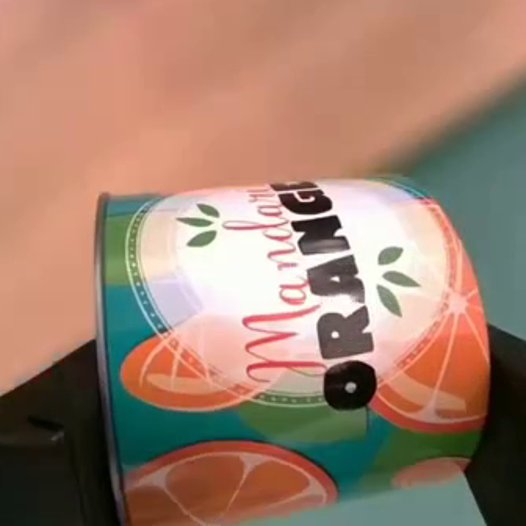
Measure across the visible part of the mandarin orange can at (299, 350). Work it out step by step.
Actual size: about 5.9 cm
Edges: (101, 366), (488, 336)
Size in pixels = sqrt((488 - 101)^2 + (366 - 336)^2) = 388 px
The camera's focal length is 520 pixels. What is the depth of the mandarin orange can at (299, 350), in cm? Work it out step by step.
Depth = focal length * actual size / size in pixels = 520 * 5.9 / 388 = 7.9 cm
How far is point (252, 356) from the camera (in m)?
0.073
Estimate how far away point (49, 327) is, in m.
0.213
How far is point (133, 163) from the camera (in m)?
0.210
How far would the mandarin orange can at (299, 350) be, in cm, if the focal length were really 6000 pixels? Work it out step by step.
Depth = focal length * actual size / size in pixels = 6000 * 5.9 / 388 = 91.2 cm
